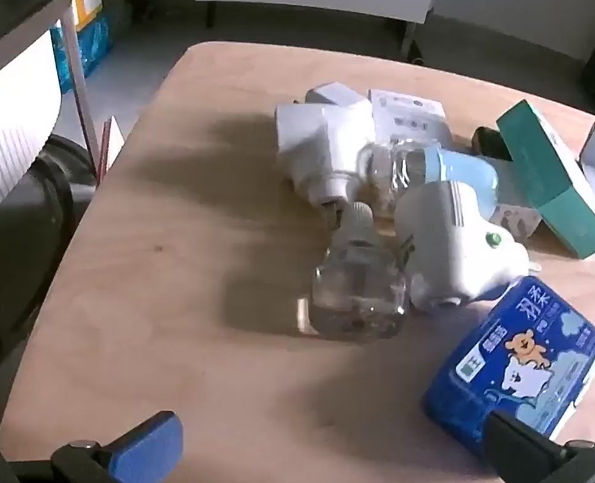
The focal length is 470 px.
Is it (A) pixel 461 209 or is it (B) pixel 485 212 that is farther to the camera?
(B) pixel 485 212

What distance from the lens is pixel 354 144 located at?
0.253m

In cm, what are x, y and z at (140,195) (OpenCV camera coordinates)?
(-9.6, -3.0, 27.4)

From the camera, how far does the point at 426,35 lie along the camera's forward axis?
4.701ft

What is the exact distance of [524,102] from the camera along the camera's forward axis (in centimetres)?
29.3

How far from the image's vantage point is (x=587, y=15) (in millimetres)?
1292

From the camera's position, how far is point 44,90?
53.4 cm

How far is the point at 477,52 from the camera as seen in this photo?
1409mm

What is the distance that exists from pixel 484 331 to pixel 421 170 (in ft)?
0.319

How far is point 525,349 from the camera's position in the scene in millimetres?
180

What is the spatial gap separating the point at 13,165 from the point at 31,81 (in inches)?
4.21

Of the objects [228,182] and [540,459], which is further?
[228,182]

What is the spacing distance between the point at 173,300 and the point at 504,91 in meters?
0.384

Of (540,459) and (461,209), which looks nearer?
(540,459)

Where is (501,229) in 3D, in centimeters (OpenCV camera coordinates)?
(10.2, -0.8, 21.9)

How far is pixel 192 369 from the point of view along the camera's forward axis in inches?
7.77

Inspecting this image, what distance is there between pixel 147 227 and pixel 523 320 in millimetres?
202

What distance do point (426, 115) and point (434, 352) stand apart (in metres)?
0.183

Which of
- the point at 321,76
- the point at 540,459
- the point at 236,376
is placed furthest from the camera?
the point at 321,76

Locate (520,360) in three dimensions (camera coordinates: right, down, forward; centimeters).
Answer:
(9.4, 4.8, 17.6)

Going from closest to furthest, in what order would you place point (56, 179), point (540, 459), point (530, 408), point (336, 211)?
1. point (540, 459)
2. point (530, 408)
3. point (336, 211)
4. point (56, 179)

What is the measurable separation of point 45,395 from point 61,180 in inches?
28.24

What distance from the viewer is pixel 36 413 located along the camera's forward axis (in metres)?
0.175
